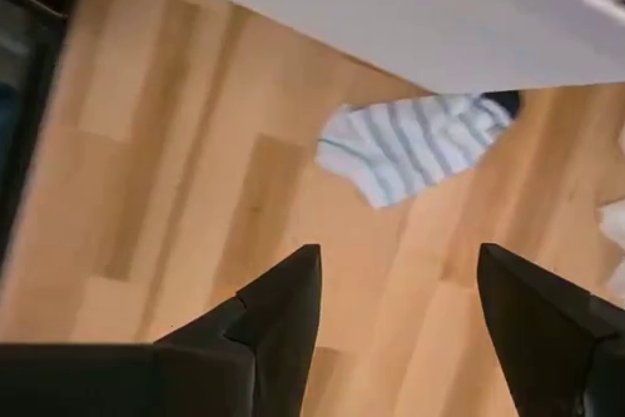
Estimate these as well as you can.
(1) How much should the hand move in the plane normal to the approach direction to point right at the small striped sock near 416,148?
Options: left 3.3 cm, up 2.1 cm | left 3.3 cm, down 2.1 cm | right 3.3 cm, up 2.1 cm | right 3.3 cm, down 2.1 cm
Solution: right 3.3 cm, down 2.1 cm
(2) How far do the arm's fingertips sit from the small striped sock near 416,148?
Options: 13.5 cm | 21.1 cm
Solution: 21.1 cm
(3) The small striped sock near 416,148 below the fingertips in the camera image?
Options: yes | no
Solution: no
